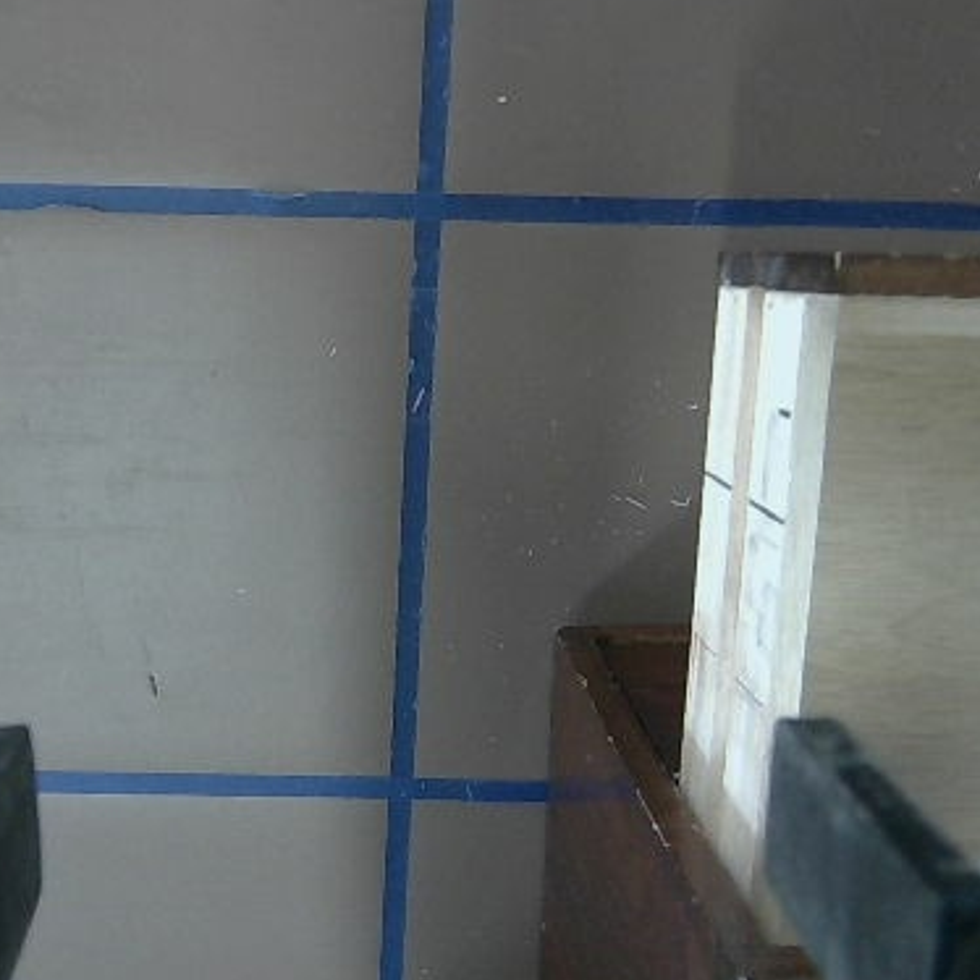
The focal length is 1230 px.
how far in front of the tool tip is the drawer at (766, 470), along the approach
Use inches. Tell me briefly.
Something like 6.3 inches.

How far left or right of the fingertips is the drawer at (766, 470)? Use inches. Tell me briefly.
4.0 inches to the right.

